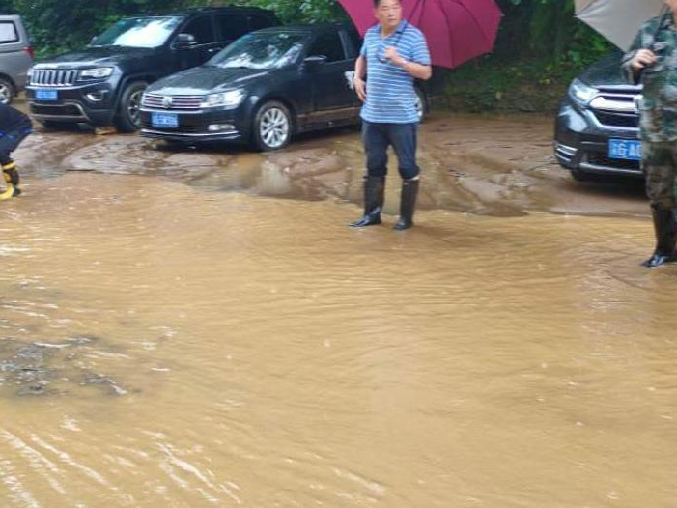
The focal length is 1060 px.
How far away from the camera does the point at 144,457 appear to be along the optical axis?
4.13m

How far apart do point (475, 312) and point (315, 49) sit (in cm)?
693

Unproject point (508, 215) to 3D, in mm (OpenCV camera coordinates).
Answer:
(1362, -318, 8812)

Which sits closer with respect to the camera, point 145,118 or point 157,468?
point 157,468

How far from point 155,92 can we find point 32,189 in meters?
2.29

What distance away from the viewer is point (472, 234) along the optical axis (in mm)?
8123

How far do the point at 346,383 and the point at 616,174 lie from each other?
15.4 ft

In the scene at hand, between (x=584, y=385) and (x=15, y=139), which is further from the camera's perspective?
(x=15, y=139)

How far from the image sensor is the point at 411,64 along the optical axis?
24.8 ft

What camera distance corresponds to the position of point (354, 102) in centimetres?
1271

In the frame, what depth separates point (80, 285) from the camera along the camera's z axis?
6.61 metres

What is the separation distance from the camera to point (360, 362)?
5204 millimetres

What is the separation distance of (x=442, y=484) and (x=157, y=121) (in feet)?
28.1

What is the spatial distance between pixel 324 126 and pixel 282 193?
266cm

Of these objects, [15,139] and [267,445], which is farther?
[15,139]

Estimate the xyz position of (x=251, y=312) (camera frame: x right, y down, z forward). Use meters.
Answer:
(-0.49, 0.33, 6.01)

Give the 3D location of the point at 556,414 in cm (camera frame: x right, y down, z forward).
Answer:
(88, 65, 454)

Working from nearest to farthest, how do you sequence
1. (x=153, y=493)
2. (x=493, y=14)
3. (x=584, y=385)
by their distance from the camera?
(x=153, y=493)
(x=584, y=385)
(x=493, y=14)

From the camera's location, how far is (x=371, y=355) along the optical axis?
17.4 feet

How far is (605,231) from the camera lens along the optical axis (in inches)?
318

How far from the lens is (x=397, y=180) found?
33.7 ft

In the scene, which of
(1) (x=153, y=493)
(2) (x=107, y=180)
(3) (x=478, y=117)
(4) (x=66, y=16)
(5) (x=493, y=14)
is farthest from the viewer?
(4) (x=66, y=16)

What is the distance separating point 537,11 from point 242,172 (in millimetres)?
4705
